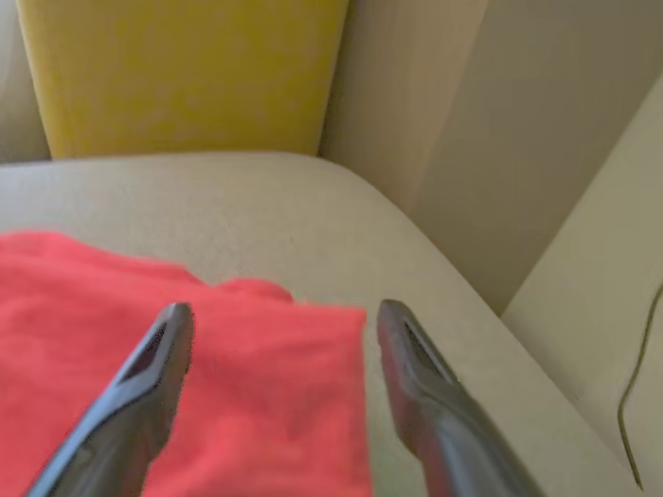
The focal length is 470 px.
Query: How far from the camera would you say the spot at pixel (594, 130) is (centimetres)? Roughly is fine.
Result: Estimated at 45 centimetres.
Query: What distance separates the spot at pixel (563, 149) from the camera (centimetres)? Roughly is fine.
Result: Estimated at 45 centimetres.
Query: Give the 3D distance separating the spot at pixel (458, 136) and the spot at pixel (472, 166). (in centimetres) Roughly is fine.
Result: Just about 4 centimetres.
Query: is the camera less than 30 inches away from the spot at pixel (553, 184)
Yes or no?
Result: Yes
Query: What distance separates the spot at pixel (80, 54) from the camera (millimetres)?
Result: I'd say 400 millimetres.
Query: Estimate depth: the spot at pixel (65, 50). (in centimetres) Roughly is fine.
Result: Close to 40 centimetres.
